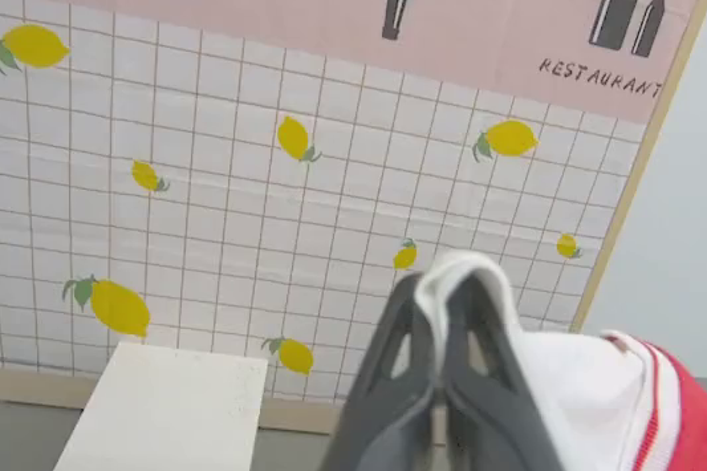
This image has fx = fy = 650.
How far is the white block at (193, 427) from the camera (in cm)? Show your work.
Physical span: about 22.3 cm
Endpoints: (82, 414), (256, 435)
Apparent span = sqrt((256 - 82)^2 + (435 - 414)^2) = 175 px
Depth = focal length * physical span / apparent span = 650 * 22.3 / 175 = 82.8 cm
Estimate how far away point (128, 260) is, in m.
0.893
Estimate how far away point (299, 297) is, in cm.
95.3
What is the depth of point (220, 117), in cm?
81.7
